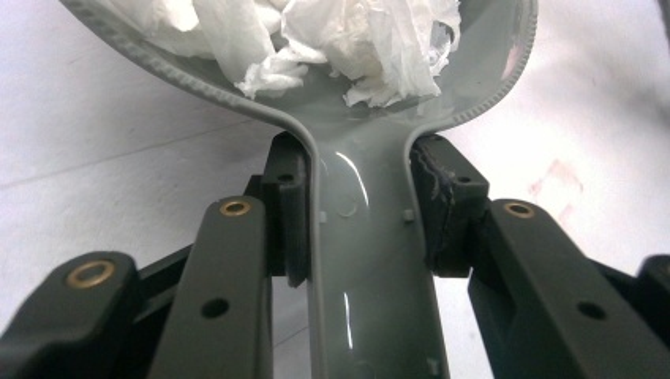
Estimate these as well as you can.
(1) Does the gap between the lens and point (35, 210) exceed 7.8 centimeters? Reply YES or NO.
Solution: YES
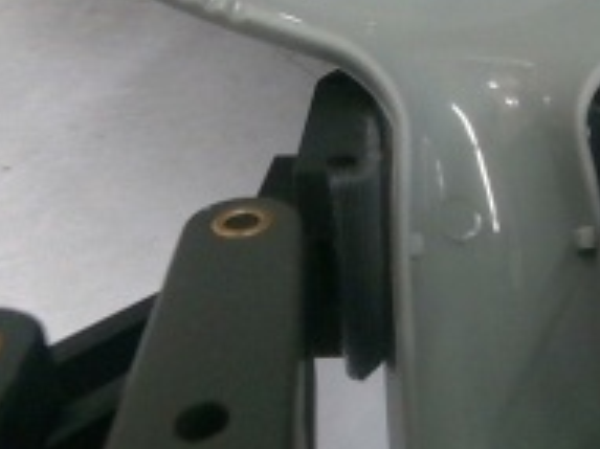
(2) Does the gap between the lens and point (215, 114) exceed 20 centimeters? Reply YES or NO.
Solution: NO
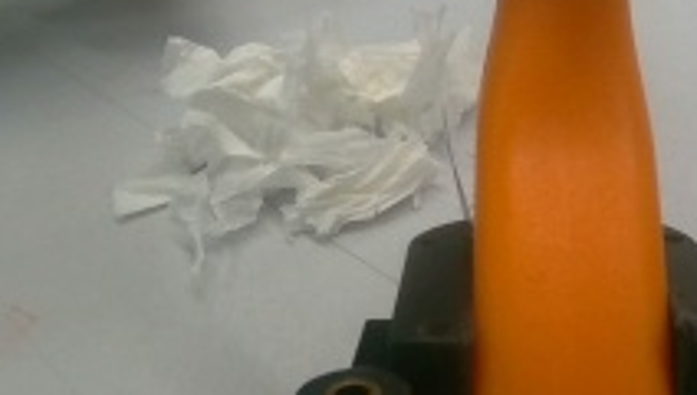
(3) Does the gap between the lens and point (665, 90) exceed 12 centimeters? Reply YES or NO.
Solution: YES
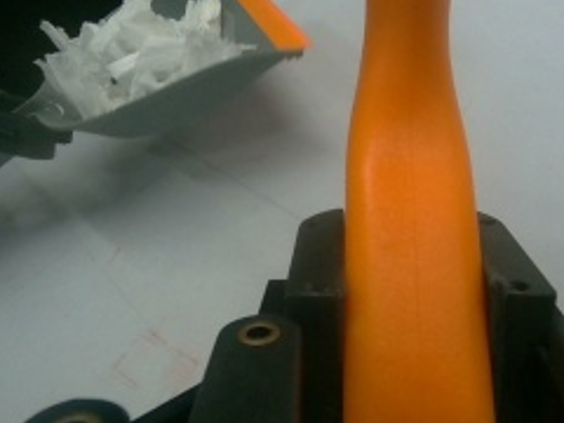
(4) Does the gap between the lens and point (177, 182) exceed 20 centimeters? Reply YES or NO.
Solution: YES
